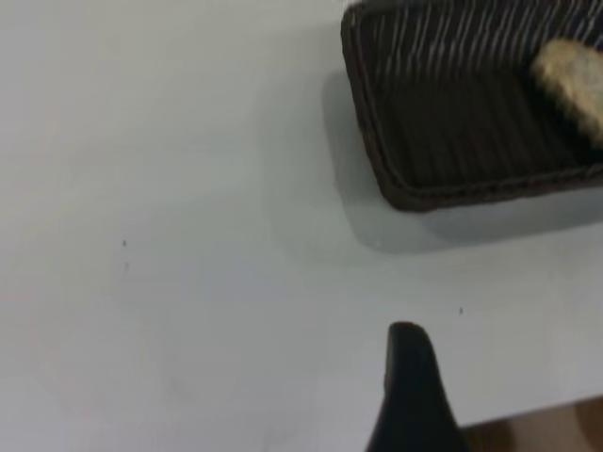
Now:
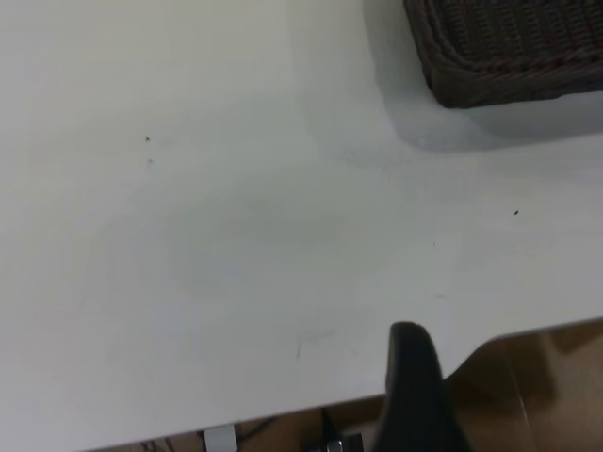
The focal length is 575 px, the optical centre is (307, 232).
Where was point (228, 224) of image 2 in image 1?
[198, 323]
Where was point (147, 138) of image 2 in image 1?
[123, 241]
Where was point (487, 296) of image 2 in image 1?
hidden
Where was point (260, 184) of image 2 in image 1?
[229, 283]
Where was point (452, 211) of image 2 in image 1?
[404, 309]
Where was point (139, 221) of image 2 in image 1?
[114, 321]
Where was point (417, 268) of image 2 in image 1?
[373, 365]
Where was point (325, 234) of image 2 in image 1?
[289, 331]
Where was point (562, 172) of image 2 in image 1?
[500, 273]
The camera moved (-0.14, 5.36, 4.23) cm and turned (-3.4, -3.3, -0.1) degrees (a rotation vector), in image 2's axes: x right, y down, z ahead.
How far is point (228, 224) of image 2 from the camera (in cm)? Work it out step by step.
Match in image 1: (198, 323)
Lens distortion: small
Without the rotation = (198, 323) rotated by (3.4, 3.3, 0.1) degrees = (233, 287)
Parallax in y = 287 − 224 = 63 px
Pixels from centre = 287 − 232 = 55 px
Depth = (focal length × move down − pixels from centre × move ahead) / parallax = (575 × 5.36 − 55 × 4.23) / 63 = (3082 − 232.65) / 63 = 2849.35 / 63 = 45.2 cm
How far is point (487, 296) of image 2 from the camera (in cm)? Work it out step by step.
Match in image 1: hidden, so can't triangulate
Depth by eye ≈ 42.3 cm
